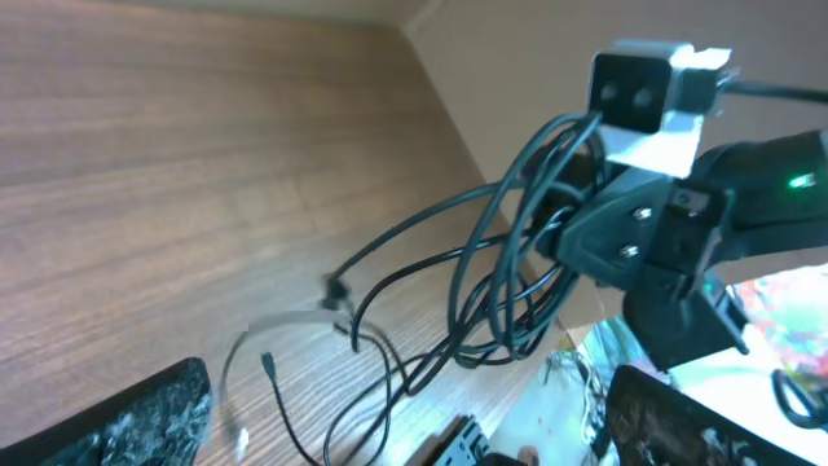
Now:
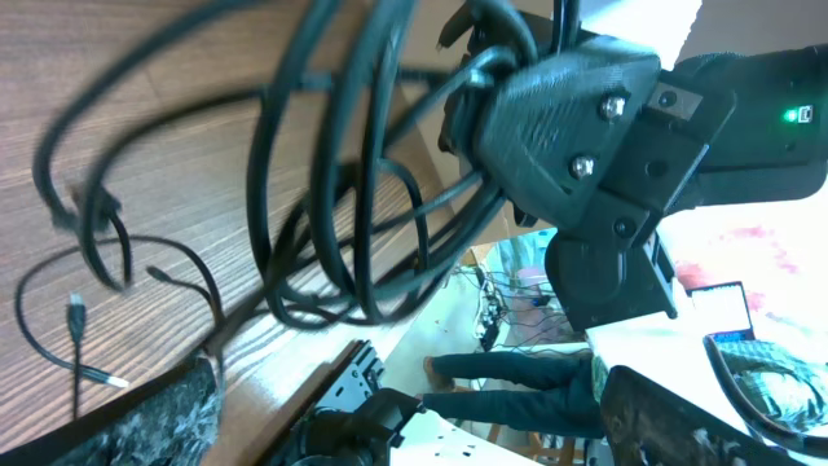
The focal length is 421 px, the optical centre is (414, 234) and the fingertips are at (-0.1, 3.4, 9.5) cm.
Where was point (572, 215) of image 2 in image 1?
[628, 282]
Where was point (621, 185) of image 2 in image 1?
[660, 258]
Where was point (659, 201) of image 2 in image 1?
[689, 266]
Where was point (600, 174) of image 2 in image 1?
[644, 252]
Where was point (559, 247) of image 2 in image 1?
[631, 302]
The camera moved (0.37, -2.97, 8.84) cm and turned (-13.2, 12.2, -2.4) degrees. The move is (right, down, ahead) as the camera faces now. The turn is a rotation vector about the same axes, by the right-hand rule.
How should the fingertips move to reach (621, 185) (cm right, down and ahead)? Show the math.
In image 1: (660, 258)
Lens distortion: small
Without the rotation = (660, 258) rotated by (13.2, -12.2, 2.4) degrees = (554, 170)
Shift in x = 554 - 621 = -67 px
Pixels from centre = 554 - 414 = 140 px
Depth = (focal length × move right - pixels from centre × move ahead) / shift = (421 × 0.37 - 140 × 8.84) / (-67) = (155.77 - 1237.6) / (-67) = -1081.83 / (-67) = 16.1 cm
Right of the camera = (x - centre x) × depth / focal length = (621 - 414) × 16.1 / 421 = 7.9 cm
Down from the camera = (y - centre y) × depth / focal length = (185 - 234) × 16.1 / 421 = -1.9 cm
Offset = (right, down, depth) - fingertips = (7.9, -1.9, 16.1) - (-0.1, 3.4, 9.5) = (8.0, -5.3, 6.6) cm
If I closed now, would that point be between the fingertips? no
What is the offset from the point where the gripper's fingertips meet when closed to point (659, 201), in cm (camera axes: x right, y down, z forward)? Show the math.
In image 1: (689, 266)
Lens distortion: small
Without the rotation = (689, 266) rotated by (13.2, -12.2, 2.4) degrees = (577, 179)
Shift in x = 577 - 659 = -82 px
Pixels from centre = 577 - 414 = 163 px
Depth = (focal length × move right - pixels from centre × move ahead) / shift = (421 × 0.37 - 163 × 8.84) / (-82) = (155.77 - 1440.92) / (-82) = -1285.15 / (-82) = 15.7 cm
Right of the camera = (x - centre x) × depth / focal length = (659 - 414) × 15.7 / 421 = 9.1 cm
Down from the camera = (y - centre y) × depth / focal length = (201 - 234) × 15.7 / 421 = -1.2 cm
Offset = (right, down, depth) - fingertips = (9.1, -1.2, 15.7) - (-0.1, 3.4, 9.5) = (9.2, -4.6, 6.2) cm
If I closed now, would that point be between the fingertips? no
